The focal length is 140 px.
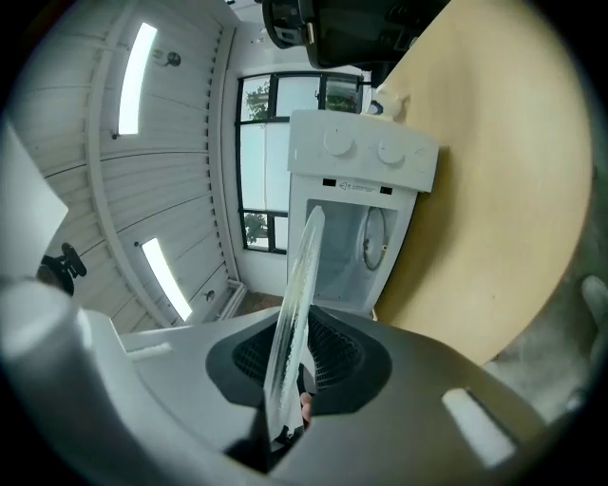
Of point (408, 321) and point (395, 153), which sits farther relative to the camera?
point (408, 321)

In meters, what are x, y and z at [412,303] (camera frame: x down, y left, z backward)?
(0.117, -0.202, -0.219)

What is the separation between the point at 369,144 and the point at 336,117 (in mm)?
59

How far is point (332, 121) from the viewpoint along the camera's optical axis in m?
0.163

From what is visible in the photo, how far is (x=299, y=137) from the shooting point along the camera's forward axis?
7.02 inches

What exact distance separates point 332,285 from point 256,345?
16.86 inches

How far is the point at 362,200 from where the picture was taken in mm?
235

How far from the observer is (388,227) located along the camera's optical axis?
273 millimetres

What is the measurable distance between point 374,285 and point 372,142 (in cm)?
29.0

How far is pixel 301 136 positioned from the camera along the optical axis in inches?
6.98

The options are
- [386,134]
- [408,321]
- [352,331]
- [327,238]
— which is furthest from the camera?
[327,238]

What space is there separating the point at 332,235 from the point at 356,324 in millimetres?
462

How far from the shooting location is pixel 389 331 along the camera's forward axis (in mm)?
64

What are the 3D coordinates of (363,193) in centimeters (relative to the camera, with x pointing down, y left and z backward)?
(-8.3, -10.1, -23.0)

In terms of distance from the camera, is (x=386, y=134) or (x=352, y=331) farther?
(x=386, y=134)

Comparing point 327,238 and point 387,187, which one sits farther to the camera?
point 327,238

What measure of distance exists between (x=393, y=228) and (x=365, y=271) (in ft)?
0.628

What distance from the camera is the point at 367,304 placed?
33.8 cm

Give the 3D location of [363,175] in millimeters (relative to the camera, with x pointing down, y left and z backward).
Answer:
(-97, -86, -191)

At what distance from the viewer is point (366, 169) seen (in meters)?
0.187

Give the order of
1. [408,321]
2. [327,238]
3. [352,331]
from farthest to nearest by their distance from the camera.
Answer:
1. [327,238]
2. [408,321]
3. [352,331]

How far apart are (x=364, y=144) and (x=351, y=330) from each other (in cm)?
22.1

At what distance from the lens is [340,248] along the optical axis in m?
0.546
